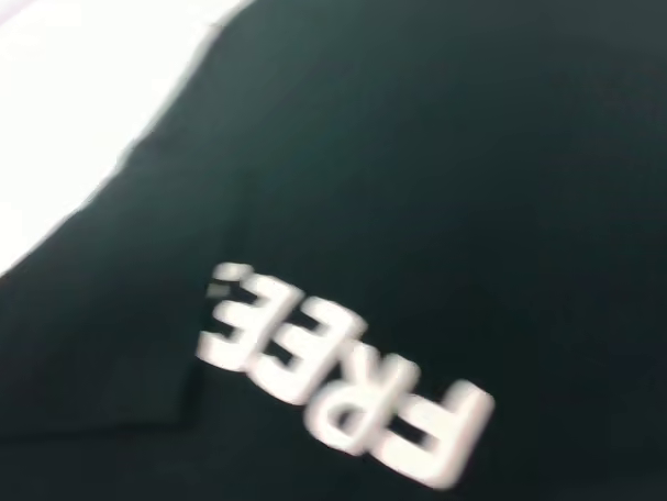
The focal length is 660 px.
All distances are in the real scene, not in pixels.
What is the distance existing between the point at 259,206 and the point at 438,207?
109 millimetres

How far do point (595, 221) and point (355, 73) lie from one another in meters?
0.200

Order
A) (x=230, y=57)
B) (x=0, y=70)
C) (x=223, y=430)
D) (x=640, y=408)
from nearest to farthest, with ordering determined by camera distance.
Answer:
(x=640, y=408) < (x=223, y=430) < (x=230, y=57) < (x=0, y=70)

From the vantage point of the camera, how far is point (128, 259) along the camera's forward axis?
0.402 m

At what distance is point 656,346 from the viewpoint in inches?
11.01

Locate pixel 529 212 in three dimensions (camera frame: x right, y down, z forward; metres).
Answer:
(0.100, -0.019, 0.341)

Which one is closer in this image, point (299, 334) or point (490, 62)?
point (299, 334)

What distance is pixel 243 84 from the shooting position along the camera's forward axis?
48.3 centimetres

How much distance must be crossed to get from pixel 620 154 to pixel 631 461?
0.532 feet

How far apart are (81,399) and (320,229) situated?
155 millimetres

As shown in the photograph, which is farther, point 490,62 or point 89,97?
point 89,97

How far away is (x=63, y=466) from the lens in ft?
1.085

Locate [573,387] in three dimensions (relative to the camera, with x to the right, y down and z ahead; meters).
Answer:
(0.100, 0.057, 0.280)

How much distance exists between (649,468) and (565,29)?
0.906 ft

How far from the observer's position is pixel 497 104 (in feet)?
1.294

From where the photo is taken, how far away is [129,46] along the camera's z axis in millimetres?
567

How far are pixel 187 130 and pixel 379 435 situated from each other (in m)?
0.270

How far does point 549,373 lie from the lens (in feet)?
0.939

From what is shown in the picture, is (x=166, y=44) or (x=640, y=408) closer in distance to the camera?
(x=640, y=408)

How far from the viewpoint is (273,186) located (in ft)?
1.339

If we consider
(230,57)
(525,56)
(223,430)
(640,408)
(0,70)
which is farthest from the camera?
(0,70)

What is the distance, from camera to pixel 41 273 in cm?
41.6

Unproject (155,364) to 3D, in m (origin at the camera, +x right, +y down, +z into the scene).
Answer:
(-0.093, 0.060, 0.350)
